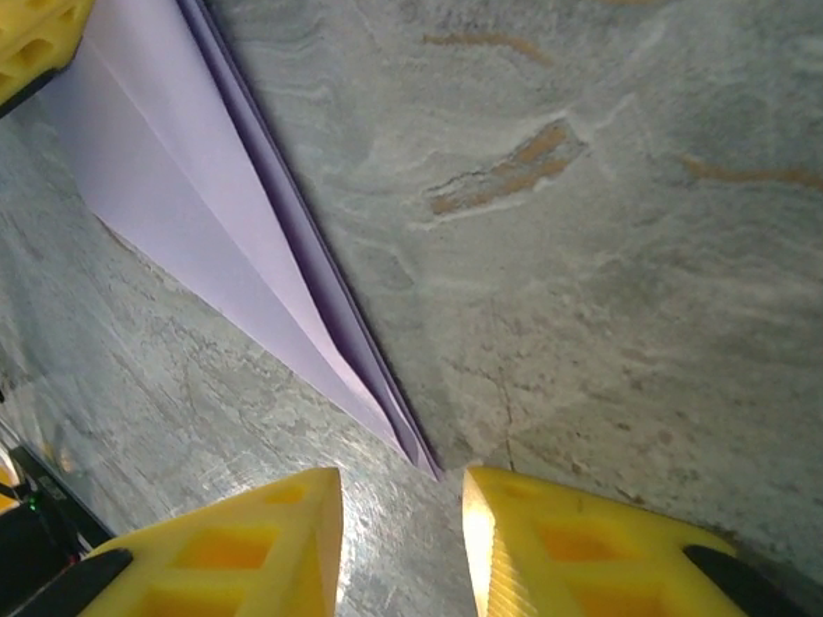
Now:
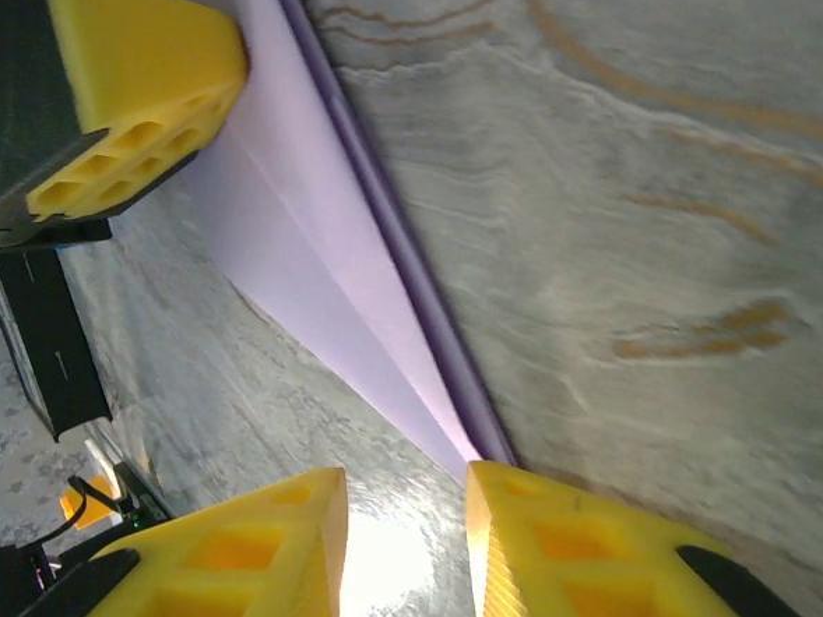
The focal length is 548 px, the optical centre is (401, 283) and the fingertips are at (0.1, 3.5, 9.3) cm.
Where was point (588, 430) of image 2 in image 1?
[418, 301]
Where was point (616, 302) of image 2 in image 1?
[429, 155]
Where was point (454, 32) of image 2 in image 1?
out of view
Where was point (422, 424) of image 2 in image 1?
[293, 343]
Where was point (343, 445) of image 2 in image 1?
[214, 373]
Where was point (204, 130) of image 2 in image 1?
[58, 43]
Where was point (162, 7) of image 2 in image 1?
out of view
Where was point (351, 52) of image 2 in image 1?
out of view
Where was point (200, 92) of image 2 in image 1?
out of view
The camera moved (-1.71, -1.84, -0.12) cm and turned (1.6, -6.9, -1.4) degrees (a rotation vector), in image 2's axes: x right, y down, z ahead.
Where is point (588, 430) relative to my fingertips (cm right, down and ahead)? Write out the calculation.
Match in image 1: (418, 301)
Lens distortion: small
With the camera's turn undone = (418, 301) rotated by (-1.6, 6.9, 1.4) degrees = (484, 318)
Disparity in y = 318 - 430 = -112 px
Pixels from centre = 318 - 283 = 35 px
Depth = (focal length * move down - pixels from centre * move ahead) / disparity = (548 * (-1.84) - 35 * (-0.12)) / (-112) = (-1008.32 - (-4.2)) / (-112) = -1004.12 / (-112) = 9.0 cm
Right of the camera = (x - centre x) * depth / focal length = (588 - 401) * 9.0 / 548 = 3.1 cm
Down from the camera = (y - centre y) * depth / focal length = (430 - 283) * 9.0 / 548 = 2.4 cm
From the fingertips = (right, down, depth) - fingertips = (3.1, 2.4, 9.0) - (0.1, 3.5, 9.3) = (3.0, -1.1, -0.3) cm
Would closing now pinch that exact spot? maybe
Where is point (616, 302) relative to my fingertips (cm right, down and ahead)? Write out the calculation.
Match in image 1: (429, 155)
Lens distortion: small
With the camera's turn undone = (429, 155) rotated by (-1.6, 6.9, 1.4) degrees = (498, 171)
Disparity in y = 171 - 302 = -131 px
Pixels from centre = 171 - 283 = -112 px
Depth = (focal length * move down - pixels from centre * move ahead) / disparity = (548 * (-1.84) - (-112) * (-0.12)) / (-131) = (-1008.32 - 13.44) / (-131) = -1021.76 / (-131) = 7.8 cm
Right of the camera = (x - centre x) * depth / focal length = (616 - 401) * 7.8 / 548 = 3.1 cm
Down from the camera = (y - centre y) * depth / focal length = (302 - 283) * 7.8 / 548 = 0.3 cm
From the fingertips = (right, down, depth) - fingertips = (3.1, 0.3, 7.8) - (0.1, 3.5, 9.3) = (3.0, -3.2, -1.5) cm
Would closing now pinch that exact spot? no
